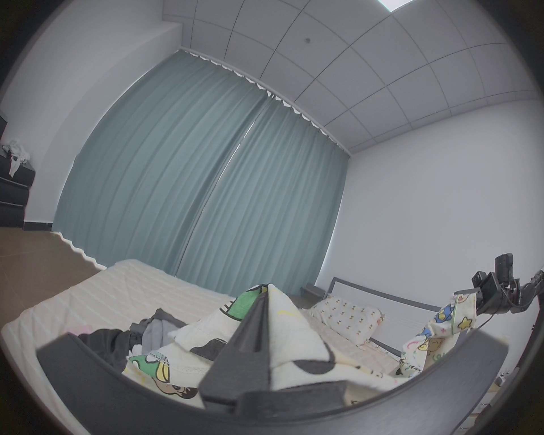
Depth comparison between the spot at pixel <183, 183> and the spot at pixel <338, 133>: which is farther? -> spot at pixel <338, 133>
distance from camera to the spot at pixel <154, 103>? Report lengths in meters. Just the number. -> 1.11
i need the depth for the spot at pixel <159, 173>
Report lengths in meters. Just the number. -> 1.17
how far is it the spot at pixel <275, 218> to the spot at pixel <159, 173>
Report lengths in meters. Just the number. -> 1.30
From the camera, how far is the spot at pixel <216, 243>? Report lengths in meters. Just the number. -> 1.36
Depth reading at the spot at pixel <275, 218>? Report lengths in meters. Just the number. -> 1.64
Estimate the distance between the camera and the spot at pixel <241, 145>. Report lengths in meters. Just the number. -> 1.52
